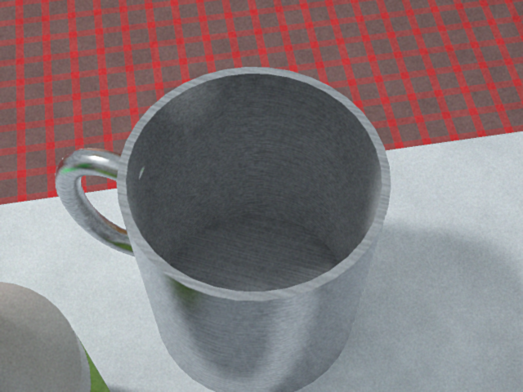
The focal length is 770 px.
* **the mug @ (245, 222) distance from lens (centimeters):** 36.6
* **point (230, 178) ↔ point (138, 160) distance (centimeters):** 7.3
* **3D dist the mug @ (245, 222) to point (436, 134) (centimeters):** 113.6
